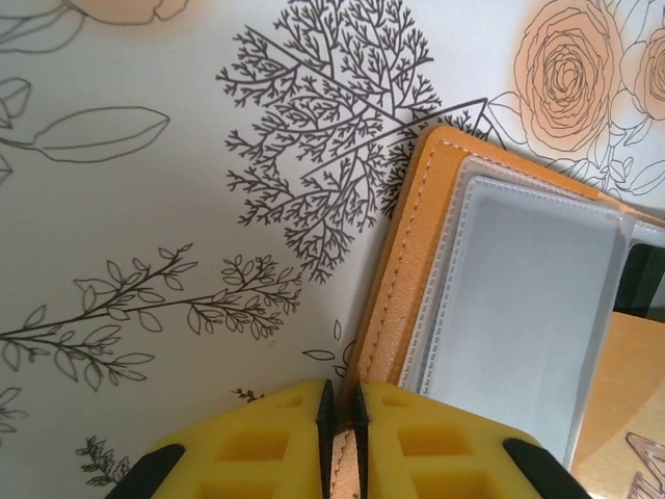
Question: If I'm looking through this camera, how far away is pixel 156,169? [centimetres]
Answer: 7.1 centimetres.

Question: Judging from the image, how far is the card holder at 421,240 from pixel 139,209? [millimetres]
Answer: 57 millimetres.

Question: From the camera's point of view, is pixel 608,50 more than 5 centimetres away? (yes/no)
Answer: Yes.

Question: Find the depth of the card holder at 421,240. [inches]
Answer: 3.6 inches.

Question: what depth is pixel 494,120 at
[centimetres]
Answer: 9.9 centimetres.

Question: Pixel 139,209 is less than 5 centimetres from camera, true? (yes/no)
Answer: No.

